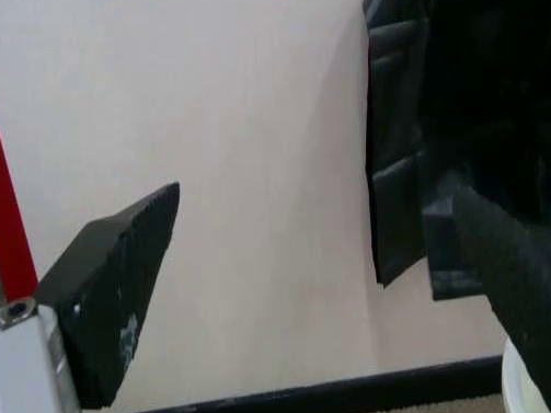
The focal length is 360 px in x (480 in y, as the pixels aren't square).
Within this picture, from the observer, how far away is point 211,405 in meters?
0.57

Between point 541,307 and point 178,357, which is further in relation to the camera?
point 178,357

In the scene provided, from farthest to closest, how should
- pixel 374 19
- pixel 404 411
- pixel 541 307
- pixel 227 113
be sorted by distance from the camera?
pixel 404 411 → pixel 227 113 → pixel 374 19 → pixel 541 307

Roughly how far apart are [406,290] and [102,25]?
0.50m

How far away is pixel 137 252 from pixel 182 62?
0.40 metres

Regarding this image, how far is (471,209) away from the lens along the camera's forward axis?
0.10 metres

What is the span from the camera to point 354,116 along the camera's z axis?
47.3 centimetres

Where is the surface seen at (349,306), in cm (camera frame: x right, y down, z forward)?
(11.6, 11.4, 54.0)

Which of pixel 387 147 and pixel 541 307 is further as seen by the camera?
pixel 387 147

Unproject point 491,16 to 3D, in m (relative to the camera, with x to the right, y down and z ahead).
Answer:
(0.250, -0.164, 0.394)

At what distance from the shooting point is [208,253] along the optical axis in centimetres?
51.7

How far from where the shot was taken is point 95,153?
18.97 inches

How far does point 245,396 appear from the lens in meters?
0.58

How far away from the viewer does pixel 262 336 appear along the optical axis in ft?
1.81

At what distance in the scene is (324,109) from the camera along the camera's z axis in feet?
1.54

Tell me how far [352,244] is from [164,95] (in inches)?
11.90

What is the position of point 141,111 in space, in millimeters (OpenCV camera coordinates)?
(-174, -94, 469)

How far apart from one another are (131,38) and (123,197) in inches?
6.28

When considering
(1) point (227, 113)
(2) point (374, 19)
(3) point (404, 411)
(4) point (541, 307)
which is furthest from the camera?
(3) point (404, 411)

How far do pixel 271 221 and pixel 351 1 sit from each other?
0.24 metres

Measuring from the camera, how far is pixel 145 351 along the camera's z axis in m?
0.55

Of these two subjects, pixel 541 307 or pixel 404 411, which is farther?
pixel 404 411

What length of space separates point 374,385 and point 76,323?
22.46 inches
